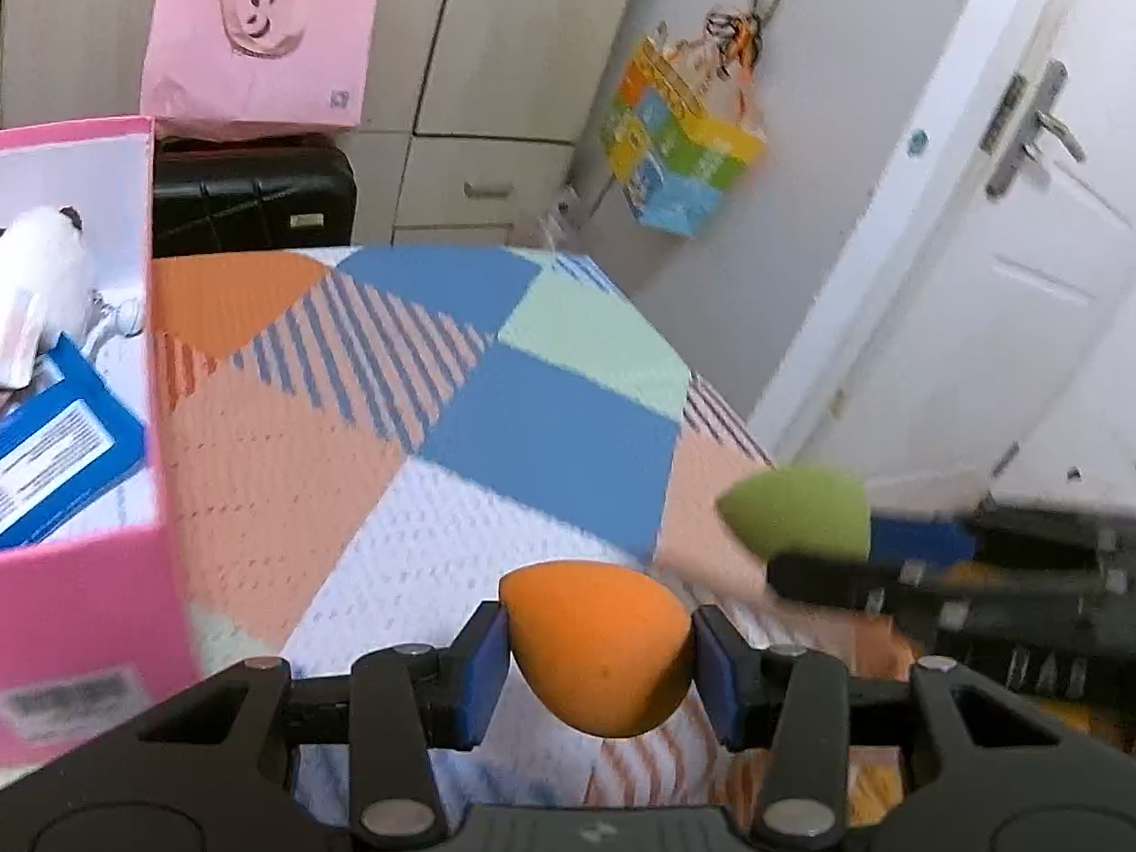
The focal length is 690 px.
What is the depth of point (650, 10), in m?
1.034
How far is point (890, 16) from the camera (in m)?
0.659
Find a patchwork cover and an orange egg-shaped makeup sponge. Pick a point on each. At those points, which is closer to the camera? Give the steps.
Patchwork cover: at (390, 429), depth ≈ 32.9 cm
Orange egg-shaped makeup sponge: at (598, 636), depth ≈ 13.8 cm
Depths: 13.8 < 32.9
Closer: orange egg-shaped makeup sponge
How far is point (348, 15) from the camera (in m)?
0.747
